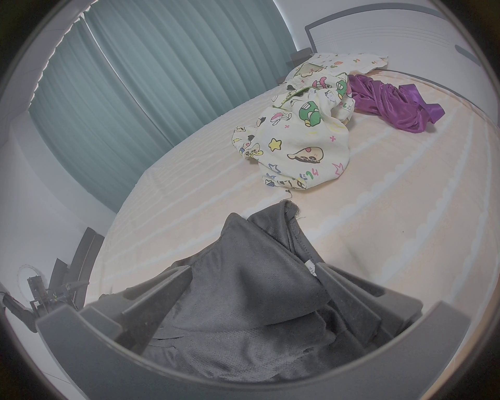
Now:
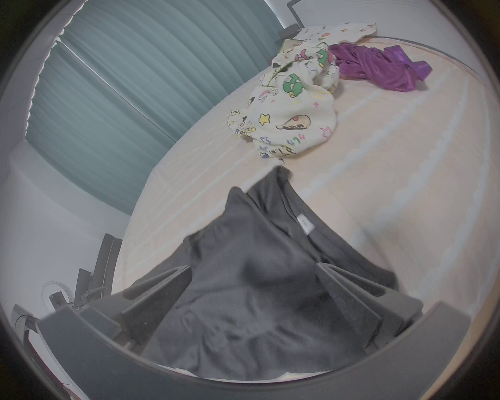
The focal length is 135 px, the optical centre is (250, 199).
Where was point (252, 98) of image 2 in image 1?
[263, 119]
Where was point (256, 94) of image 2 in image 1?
[268, 115]
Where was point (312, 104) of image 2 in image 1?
[328, 137]
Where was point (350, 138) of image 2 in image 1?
[361, 178]
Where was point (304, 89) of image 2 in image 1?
[322, 120]
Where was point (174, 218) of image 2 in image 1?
[162, 233]
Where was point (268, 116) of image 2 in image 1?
[280, 142]
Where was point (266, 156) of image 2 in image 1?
[272, 184]
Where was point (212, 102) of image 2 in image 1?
[216, 112]
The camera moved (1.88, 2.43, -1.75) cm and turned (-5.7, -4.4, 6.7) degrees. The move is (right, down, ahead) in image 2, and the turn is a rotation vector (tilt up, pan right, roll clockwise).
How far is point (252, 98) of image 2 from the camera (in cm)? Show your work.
Match in image 1: (263, 119)
Lens distortion: too large to triangulate
Estimated depth ~ 25.5 cm
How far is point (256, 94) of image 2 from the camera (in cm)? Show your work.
Match in image 1: (268, 115)
Lens distortion: too large to triangulate
Estimated depth ~ 24.3 cm
